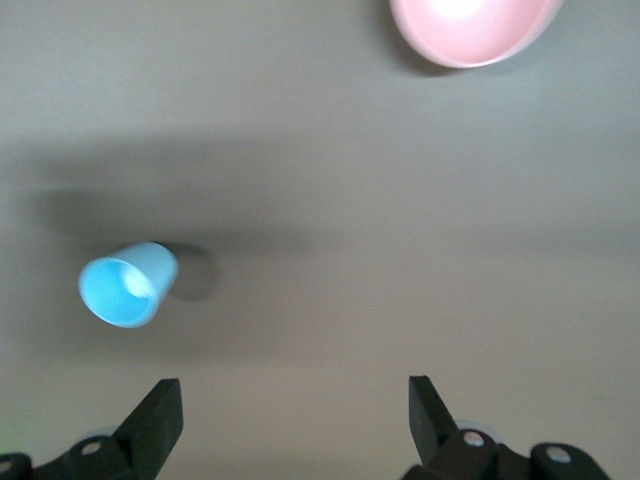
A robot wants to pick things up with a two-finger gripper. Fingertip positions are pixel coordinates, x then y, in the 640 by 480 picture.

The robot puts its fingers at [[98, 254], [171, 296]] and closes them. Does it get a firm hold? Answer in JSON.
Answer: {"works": true}

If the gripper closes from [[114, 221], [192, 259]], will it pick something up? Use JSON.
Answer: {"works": false, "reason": "misses"}

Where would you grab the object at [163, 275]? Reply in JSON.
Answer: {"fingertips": [[103, 249], [163, 309]]}

